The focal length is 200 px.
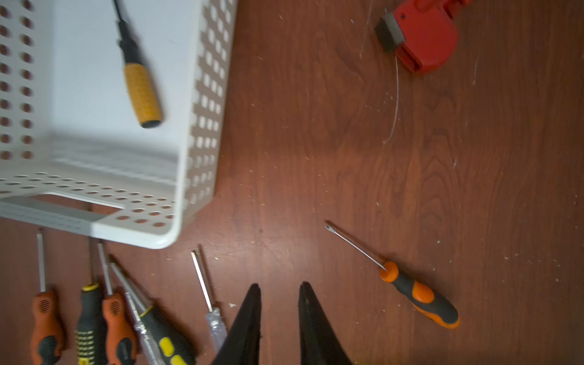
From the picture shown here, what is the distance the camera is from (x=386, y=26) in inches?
6.94

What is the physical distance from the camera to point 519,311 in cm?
21.4

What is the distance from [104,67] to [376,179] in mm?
304

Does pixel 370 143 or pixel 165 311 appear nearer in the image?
pixel 370 143

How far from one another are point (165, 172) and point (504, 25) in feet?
1.170

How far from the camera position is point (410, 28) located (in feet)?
0.573

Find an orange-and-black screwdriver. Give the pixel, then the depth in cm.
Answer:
(420, 295), 20.5 cm

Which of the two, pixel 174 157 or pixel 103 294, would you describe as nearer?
pixel 174 157

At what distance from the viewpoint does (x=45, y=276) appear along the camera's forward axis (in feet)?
0.827

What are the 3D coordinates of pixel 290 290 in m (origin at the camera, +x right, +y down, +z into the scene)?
(0.010, 0.118, 0.230)

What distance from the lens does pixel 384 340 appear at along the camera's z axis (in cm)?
23.0

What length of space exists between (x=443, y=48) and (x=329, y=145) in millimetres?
121

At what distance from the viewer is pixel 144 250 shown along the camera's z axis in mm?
239

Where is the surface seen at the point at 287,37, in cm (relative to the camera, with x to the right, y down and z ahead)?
(0.6, -12.9, 20.0)

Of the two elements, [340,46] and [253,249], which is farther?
[253,249]

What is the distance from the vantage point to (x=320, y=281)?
0.743 feet

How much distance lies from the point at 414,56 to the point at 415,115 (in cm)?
5.0

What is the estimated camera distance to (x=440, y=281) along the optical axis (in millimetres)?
217
